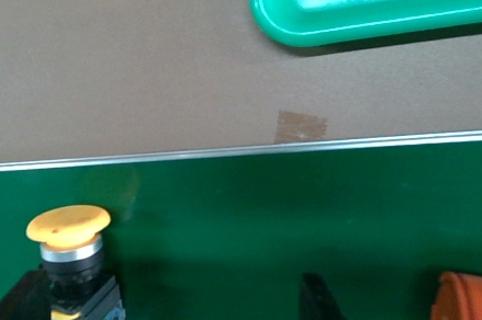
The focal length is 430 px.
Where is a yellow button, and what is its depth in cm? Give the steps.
Pixel: (66, 227)
Edges: (28, 235), (109, 219)
Apparent span = √((109 − 28)² + (235 − 219)²) = 83 px
True span ≈ 3.8 cm
Distance = focal length × true span / apparent span = 430 × 3.8 / 83 = 19.7 cm
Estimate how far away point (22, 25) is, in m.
0.31
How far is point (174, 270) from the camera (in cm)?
21.3
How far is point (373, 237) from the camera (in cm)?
18.3
